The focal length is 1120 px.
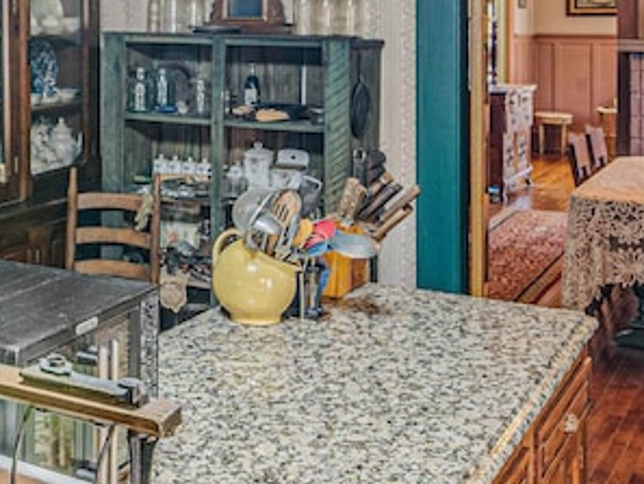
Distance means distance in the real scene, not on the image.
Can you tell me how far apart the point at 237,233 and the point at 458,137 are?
1.56 m

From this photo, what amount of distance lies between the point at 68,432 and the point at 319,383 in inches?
28.7

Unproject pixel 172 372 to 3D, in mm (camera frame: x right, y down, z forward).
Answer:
(-270, 238, 2069)

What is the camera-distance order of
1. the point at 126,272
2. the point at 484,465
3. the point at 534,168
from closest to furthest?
the point at 484,465, the point at 126,272, the point at 534,168

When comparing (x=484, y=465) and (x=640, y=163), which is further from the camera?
(x=640, y=163)

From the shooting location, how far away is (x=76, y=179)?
4.50 meters

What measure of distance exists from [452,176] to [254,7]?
0.97m

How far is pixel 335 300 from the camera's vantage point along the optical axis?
263cm

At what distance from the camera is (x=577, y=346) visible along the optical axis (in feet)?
7.36

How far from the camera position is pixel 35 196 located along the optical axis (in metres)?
4.37

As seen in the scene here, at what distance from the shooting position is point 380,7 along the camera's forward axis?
3.87 metres

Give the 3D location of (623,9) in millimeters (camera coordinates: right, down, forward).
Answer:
(2218, -1711, 8222)

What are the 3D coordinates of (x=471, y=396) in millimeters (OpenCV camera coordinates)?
(256, 264, 1899)

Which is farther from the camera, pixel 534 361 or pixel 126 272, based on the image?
pixel 126 272

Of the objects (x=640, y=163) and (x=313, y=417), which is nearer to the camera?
(x=313, y=417)

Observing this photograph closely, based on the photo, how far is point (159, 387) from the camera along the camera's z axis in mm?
1974

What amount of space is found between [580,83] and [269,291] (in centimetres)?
1088

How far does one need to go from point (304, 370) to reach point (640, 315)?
4021mm

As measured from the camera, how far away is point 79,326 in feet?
4.67

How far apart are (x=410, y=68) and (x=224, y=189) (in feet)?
2.75

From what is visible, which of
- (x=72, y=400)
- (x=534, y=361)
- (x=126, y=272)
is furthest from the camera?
(x=126, y=272)

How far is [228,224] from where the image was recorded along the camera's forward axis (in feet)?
13.8

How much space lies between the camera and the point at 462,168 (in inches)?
149
